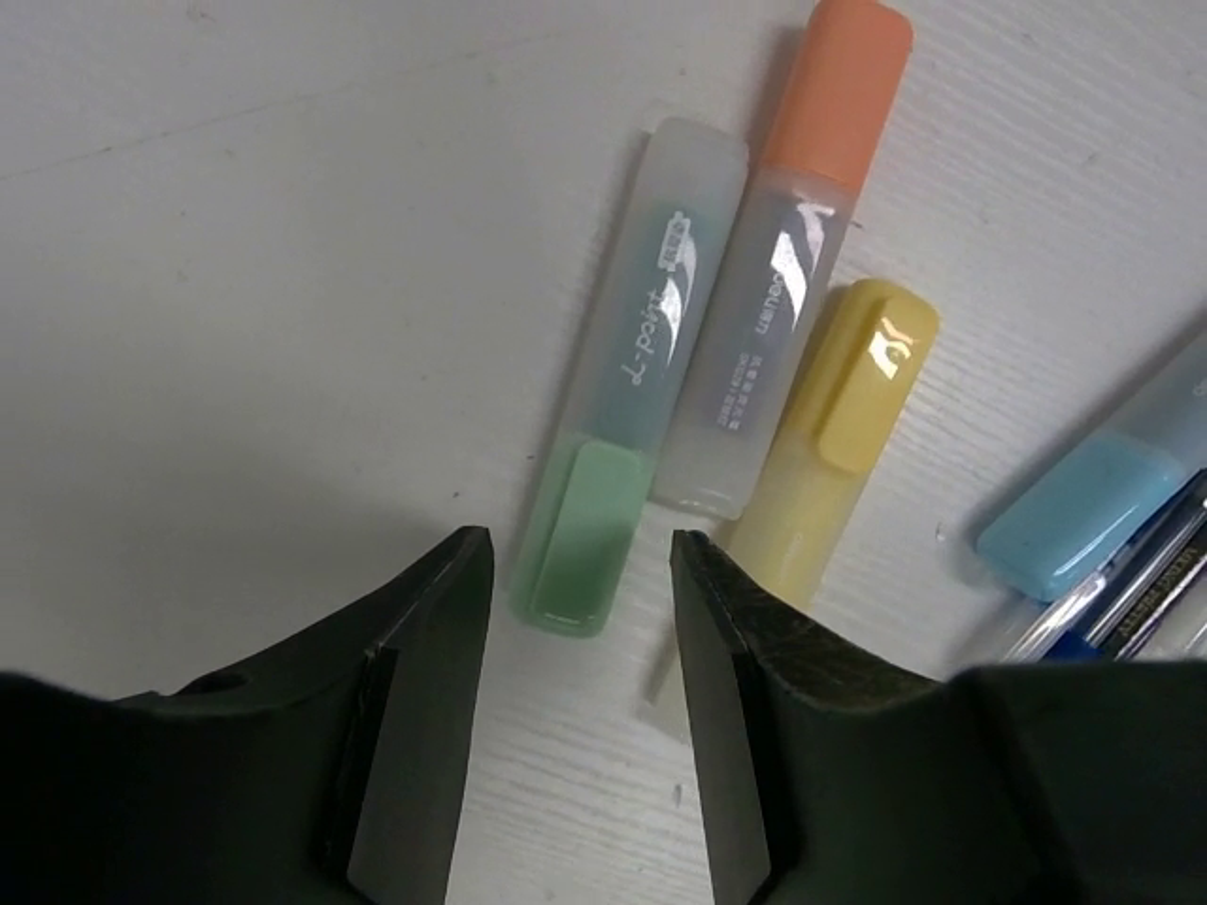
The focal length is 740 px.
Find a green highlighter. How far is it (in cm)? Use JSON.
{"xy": [613, 434], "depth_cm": 16.6}
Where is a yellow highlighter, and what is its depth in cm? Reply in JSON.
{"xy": [840, 425], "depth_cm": 16.6}
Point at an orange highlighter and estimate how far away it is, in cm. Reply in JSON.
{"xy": [783, 283], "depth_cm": 16.6}
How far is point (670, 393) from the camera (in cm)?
16.9
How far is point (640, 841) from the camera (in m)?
0.184
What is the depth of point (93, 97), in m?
0.155
